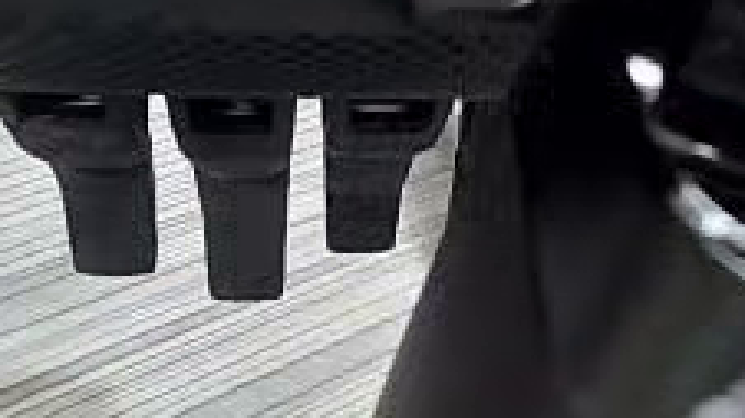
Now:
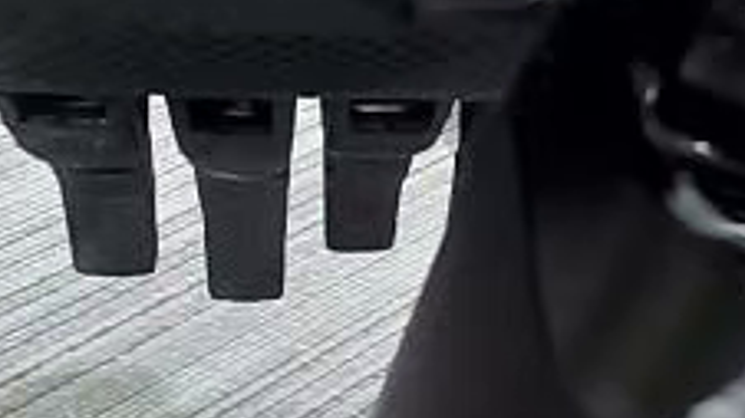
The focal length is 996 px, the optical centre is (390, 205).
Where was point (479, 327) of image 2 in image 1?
on the gripper
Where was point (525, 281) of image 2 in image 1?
on the gripper
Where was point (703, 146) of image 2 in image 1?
on the gripper
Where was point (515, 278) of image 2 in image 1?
on the gripper
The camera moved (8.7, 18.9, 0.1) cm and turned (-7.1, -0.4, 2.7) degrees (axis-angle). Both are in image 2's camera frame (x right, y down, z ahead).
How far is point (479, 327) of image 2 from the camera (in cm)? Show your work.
Match in image 1: it moves with the camera, so can't triangulate
Depth by eye ≈ 6.7 cm
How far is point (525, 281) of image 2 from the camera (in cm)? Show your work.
Match in image 1: it moves with the camera, so can't triangulate
Depth by eye ≈ 6.3 cm
